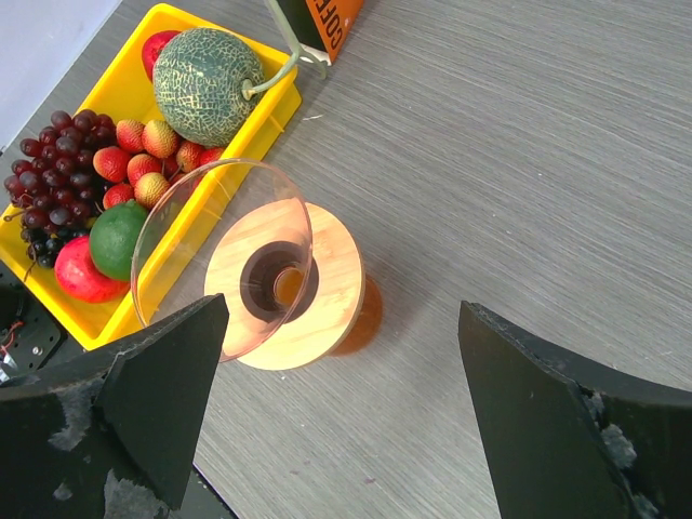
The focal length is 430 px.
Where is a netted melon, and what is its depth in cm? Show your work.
Pixel: (202, 67)
Edges: (173, 128), (237, 37)
Apparent size = sqrt((237 - 173)**2 + (128 - 37)**2) = 111 px
Actual size ~ 11.4 cm
Depth = focal length * actual size / apparent size = 430 * 11.4 / 111 = 44.2 cm
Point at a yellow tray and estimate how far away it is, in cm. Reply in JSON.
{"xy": [123, 92], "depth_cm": 54.3}
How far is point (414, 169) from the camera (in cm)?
44.0
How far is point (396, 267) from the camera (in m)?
0.419
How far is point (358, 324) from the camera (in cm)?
41.2
